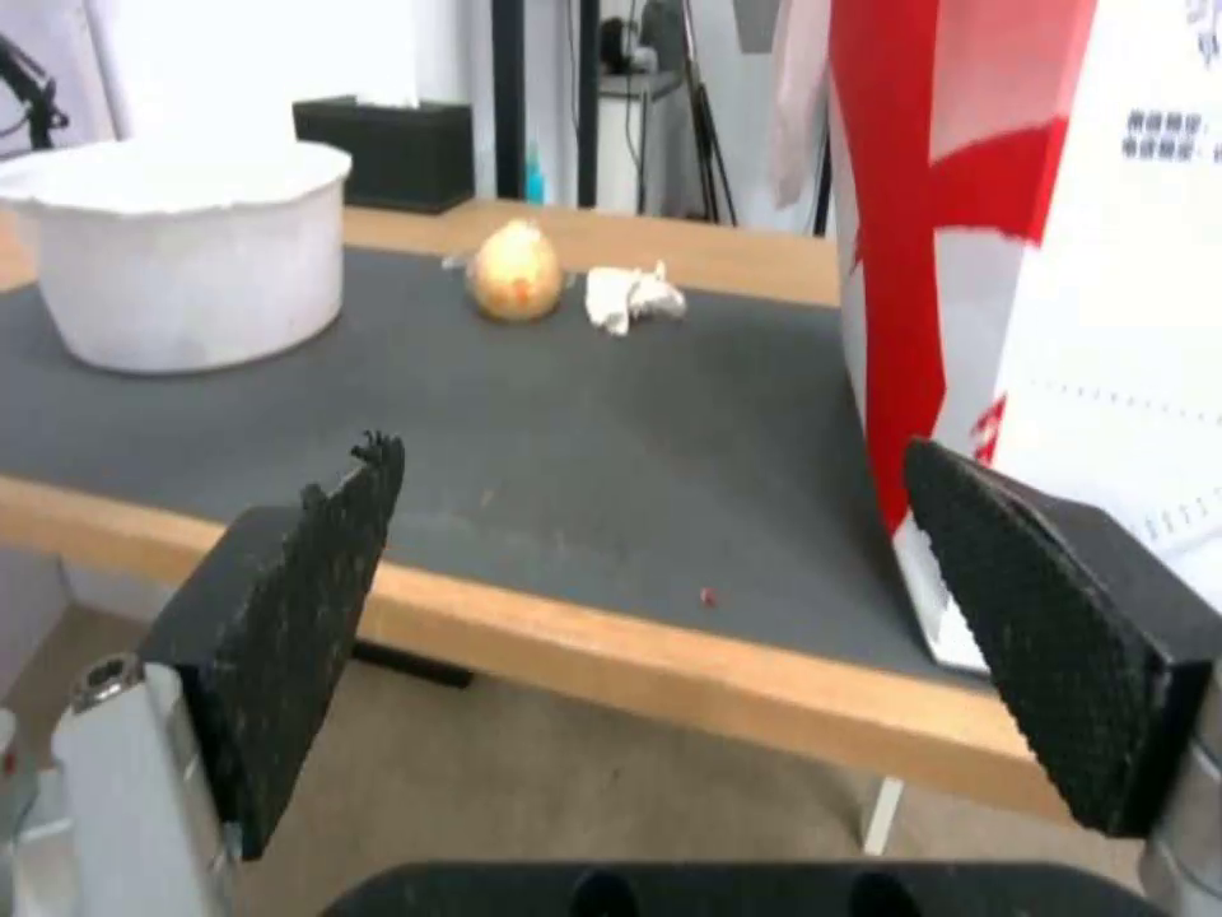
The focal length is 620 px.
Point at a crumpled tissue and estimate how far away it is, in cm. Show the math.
Location: (630, 298)
Edges: (584, 302), (683, 296)
Size in pixels = sqrt((683 - 584)^2 + (302 - 296)^2) = 99 px
Real size: about 8.6 cm
Depth = focal length * real size / size in pixels = 620 * 8.6 / 99 = 53.9 cm
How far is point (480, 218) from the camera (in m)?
0.816
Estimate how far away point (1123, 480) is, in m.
0.214
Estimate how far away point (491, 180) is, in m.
1.070
